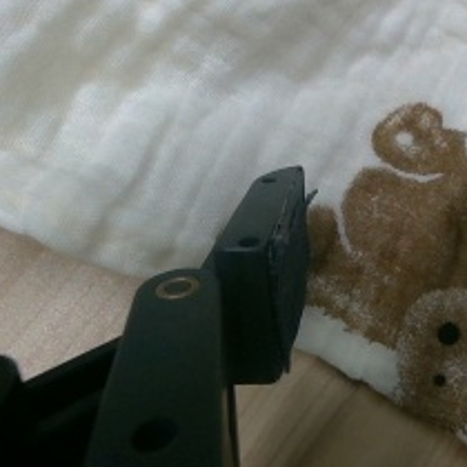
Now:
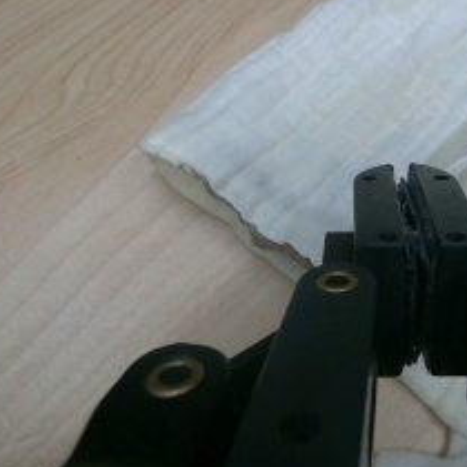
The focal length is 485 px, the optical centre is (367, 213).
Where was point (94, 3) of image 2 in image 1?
out of view
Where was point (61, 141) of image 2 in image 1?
out of view
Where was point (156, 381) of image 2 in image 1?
on the gripper
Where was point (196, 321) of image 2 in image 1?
hidden
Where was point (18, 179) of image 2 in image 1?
out of view
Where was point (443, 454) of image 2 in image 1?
out of view
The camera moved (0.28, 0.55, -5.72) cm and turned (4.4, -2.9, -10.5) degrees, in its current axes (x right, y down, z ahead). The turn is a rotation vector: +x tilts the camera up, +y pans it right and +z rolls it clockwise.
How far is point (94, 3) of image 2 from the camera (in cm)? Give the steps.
Same point in image 1: out of view, so can't triangulate
Estimated depth ≈ 19.0 cm
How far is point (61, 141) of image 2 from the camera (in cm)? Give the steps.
Same point in image 1: out of view, so can't triangulate
Estimated depth ≈ 16.5 cm
